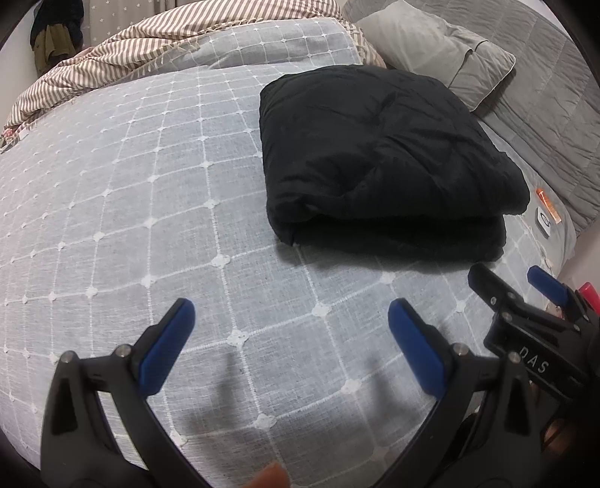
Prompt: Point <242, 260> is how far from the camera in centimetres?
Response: 18.7 cm.

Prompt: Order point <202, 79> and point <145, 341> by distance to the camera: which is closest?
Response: Point <145, 341>.

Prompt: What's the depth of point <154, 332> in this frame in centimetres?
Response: 7.8 cm.

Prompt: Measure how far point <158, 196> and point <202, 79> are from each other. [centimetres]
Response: 43.7 cm.

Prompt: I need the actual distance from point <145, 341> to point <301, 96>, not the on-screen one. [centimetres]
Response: 26.6 cm.

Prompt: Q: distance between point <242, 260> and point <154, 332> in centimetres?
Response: 11.2 cm.

